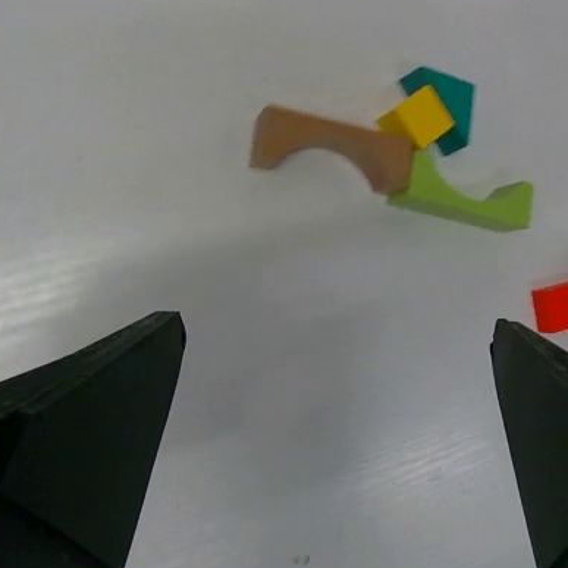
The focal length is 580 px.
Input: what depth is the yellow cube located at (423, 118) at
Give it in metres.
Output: Roughly 0.288 metres from the viewpoint.
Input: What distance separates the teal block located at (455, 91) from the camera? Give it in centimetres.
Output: Somewhere near 29.6 centimetres.
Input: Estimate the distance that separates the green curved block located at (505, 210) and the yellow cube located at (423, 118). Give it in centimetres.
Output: Approximately 6.5 centimetres.
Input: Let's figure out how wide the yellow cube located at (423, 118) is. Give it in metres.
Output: I'd put it at 0.027 metres.
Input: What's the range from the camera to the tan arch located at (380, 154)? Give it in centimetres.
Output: 27.8 centimetres or so.
